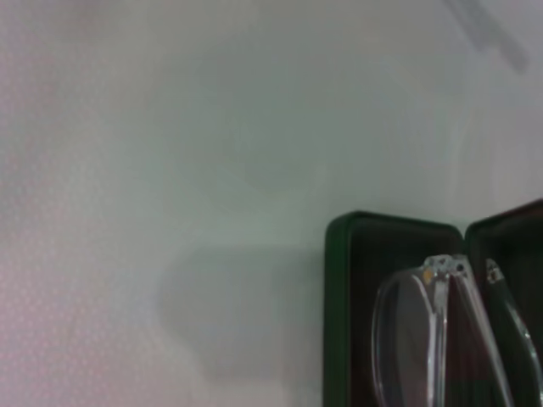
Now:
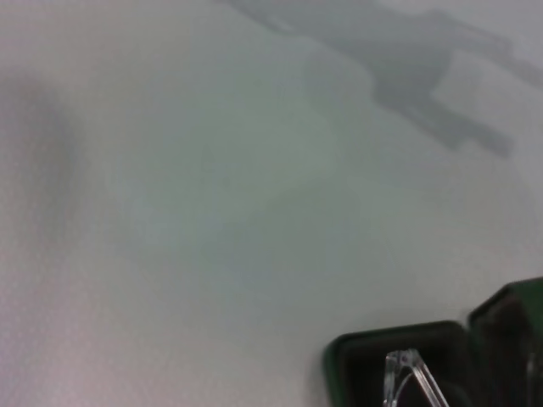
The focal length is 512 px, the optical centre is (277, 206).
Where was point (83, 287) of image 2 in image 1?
[103, 81]
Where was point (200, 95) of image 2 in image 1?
out of view
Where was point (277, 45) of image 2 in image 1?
out of view
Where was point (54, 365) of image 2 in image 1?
[61, 153]
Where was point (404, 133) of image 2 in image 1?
[444, 35]
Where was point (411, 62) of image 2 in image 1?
out of view
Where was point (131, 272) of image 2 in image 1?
[156, 82]
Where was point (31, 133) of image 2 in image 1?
out of view
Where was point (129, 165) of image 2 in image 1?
out of view
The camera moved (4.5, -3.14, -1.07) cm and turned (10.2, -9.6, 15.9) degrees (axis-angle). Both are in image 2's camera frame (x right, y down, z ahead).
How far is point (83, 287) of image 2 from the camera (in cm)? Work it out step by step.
In image 1: (103, 81)
Lens distortion: small
With the camera's turn undone = (103, 81) rotated by (-10.2, 9.6, -15.9) degrees = (183, 214)
Shift in x = 183 - 83 = 100 px
Pixels from centre = 183 - 277 = -94 px
Depth = (focal length * move right - pixels from centre * move ahead) / shift = (512 * 4.5 - (-94) * (-1.07)) / 100 = (2304 - 100.58) / 100 = 2203.42 / 100 = 22.0 cm
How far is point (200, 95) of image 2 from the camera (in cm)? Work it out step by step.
In image 1: out of view, so can't triangulate
Depth: about 27.8 cm
